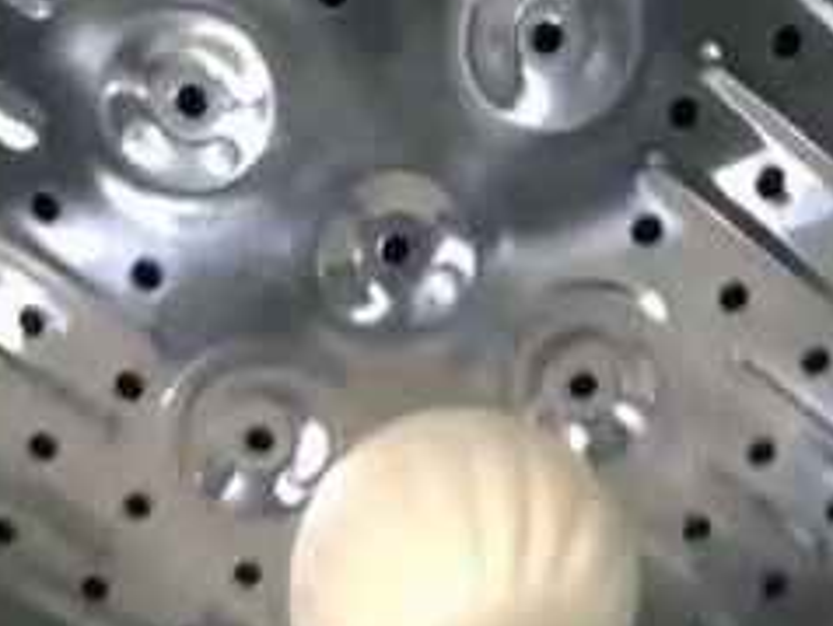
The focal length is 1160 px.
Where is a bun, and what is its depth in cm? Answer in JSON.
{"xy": [467, 589], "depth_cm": 22.8}
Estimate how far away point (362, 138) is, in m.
0.234
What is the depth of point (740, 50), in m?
0.229
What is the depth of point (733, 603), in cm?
26.8
